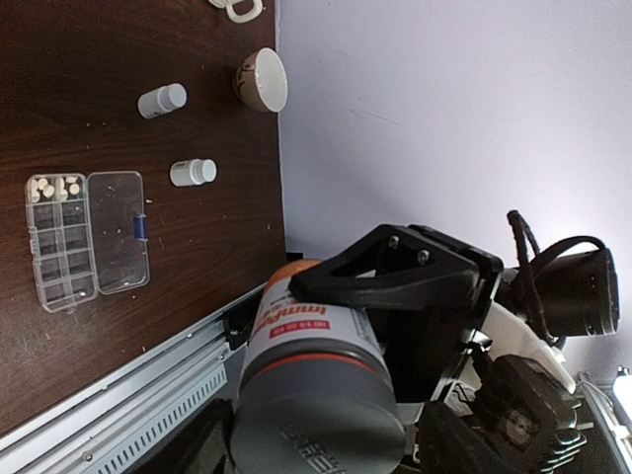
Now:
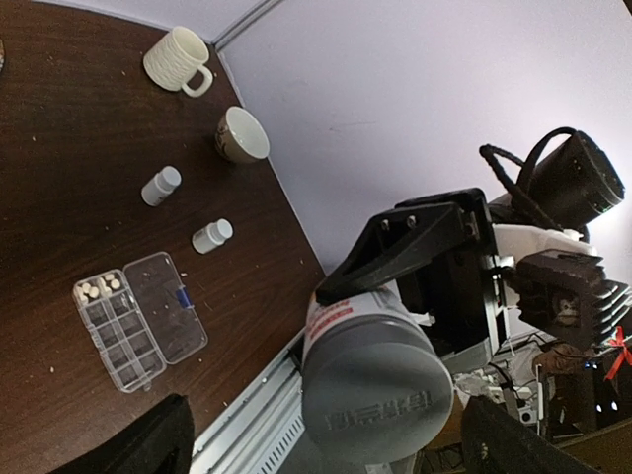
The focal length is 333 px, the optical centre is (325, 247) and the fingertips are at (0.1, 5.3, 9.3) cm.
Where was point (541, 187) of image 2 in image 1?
[548, 282]
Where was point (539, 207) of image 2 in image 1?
[542, 310]
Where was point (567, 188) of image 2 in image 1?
[573, 296]
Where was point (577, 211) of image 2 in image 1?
[569, 323]
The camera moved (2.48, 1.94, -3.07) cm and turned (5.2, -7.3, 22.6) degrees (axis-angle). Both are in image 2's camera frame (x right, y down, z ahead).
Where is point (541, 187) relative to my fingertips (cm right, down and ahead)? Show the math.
Match in image 1: (548, 282)
Lens distortion: too large to triangulate
Depth ≈ 19.0 cm
Right of the camera ≈ 14.6 cm
Down from the camera ≈ -4.1 cm
Offset = (right, down, depth) - fingertips = (14.6, -4.1, 19.0) - (0.1, 5.3, 9.3) = (14.5, -9.4, 9.7) cm
Between the fingers? no
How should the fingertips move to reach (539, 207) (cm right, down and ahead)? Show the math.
Match in image 1: (542, 310)
Lens distortion: too large to triangulate
Depth ≈ 19.3 cm
Right of the camera ≈ 14.6 cm
Down from the camera ≈ -2.7 cm
Offset = (right, down, depth) - fingertips = (14.6, -2.7, 19.3) - (0.1, 5.3, 9.3) = (14.5, -8.0, 10.0) cm
Between the fingers? no
